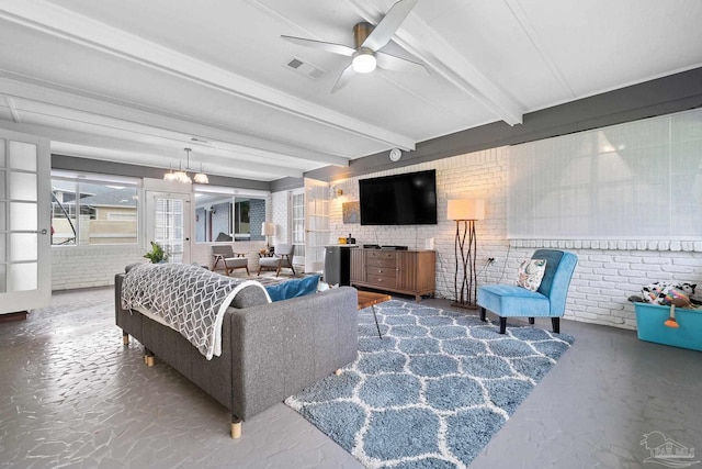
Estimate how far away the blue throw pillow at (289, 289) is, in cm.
195.3
